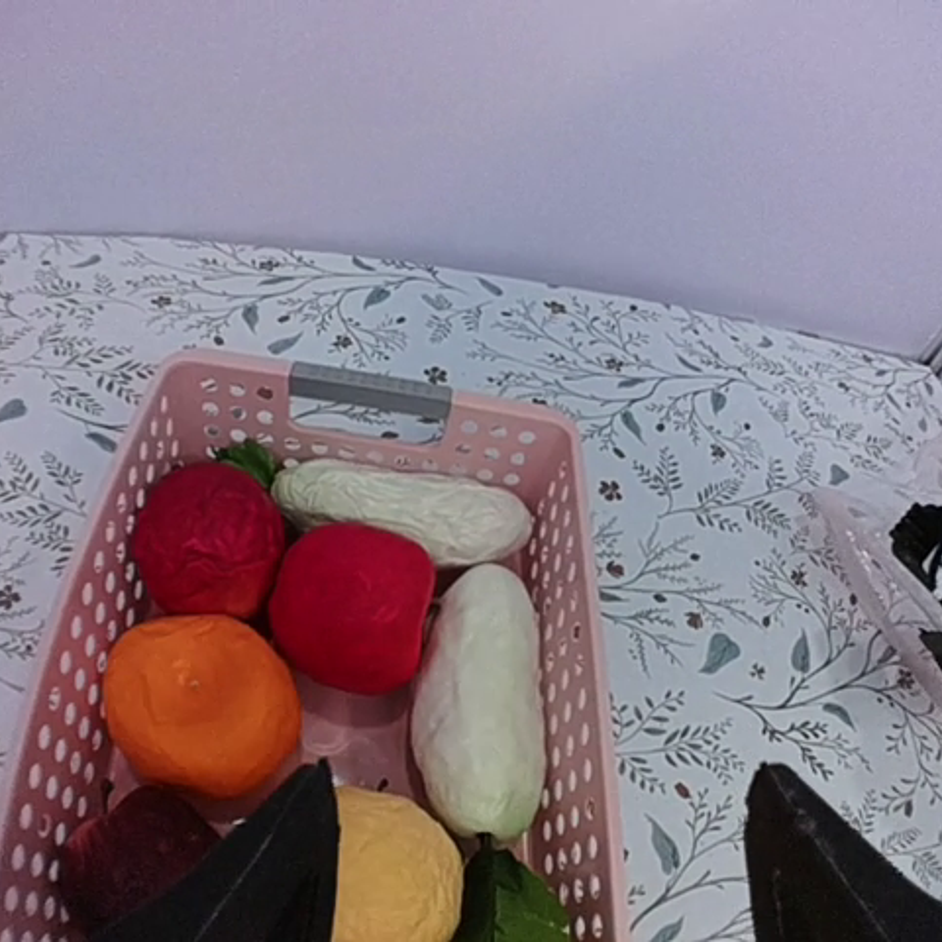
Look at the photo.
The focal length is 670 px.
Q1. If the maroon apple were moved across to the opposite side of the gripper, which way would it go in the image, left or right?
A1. Right

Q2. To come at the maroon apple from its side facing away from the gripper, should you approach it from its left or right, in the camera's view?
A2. Left

